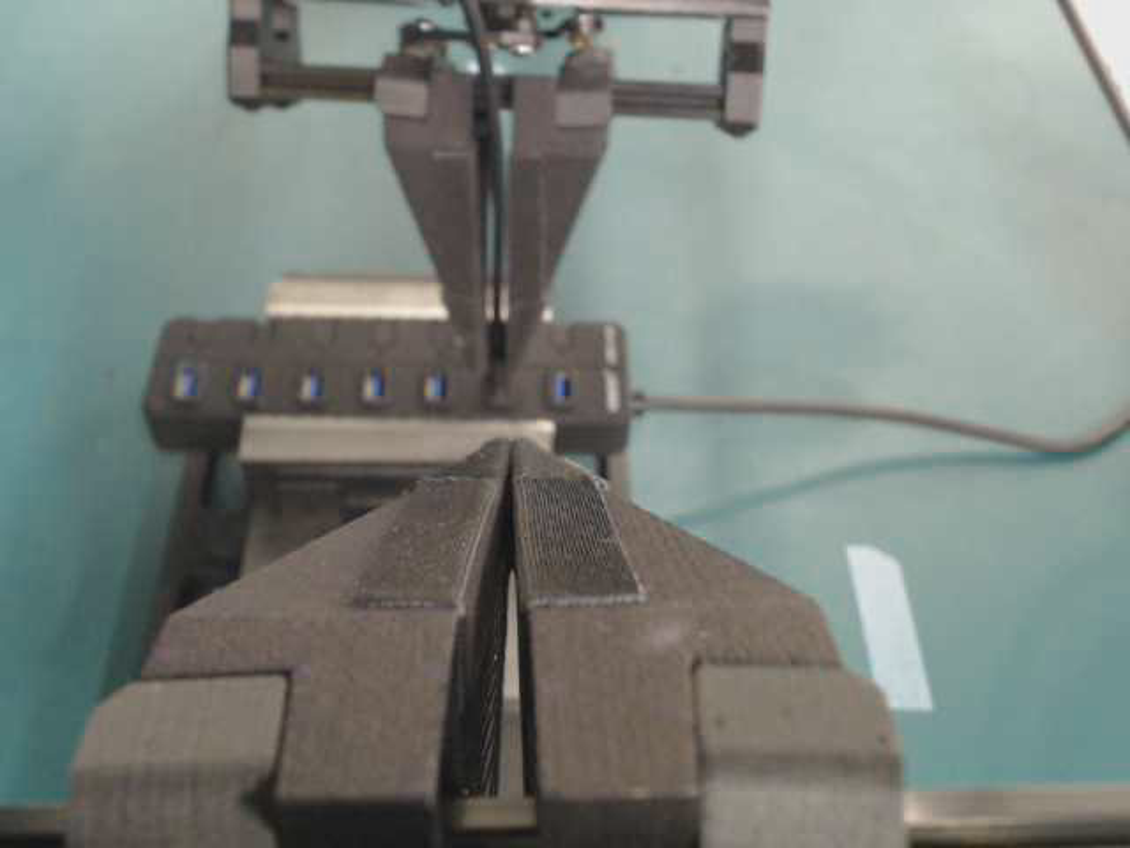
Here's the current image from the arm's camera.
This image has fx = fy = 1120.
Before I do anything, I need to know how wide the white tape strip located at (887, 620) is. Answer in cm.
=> 1.8 cm.
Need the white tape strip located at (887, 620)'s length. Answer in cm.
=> 6.1 cm.
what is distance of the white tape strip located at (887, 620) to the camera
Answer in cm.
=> 39.2 cm.
